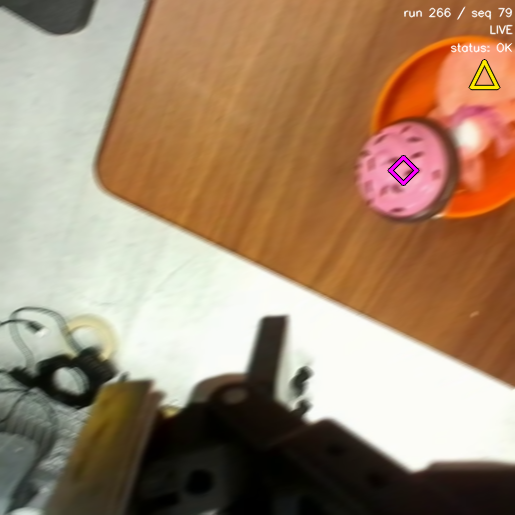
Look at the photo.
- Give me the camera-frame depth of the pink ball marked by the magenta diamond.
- The camera is separated from the pink ball marked by the magenta diamond by 25.5 cm.
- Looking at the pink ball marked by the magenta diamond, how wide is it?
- The real-world width of the pink ball marked by the magenta diamond is close to 4.6 cm.
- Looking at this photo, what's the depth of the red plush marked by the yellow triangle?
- From the lens, the red plush marked by the yellow triangle is about 26.2 cm away.
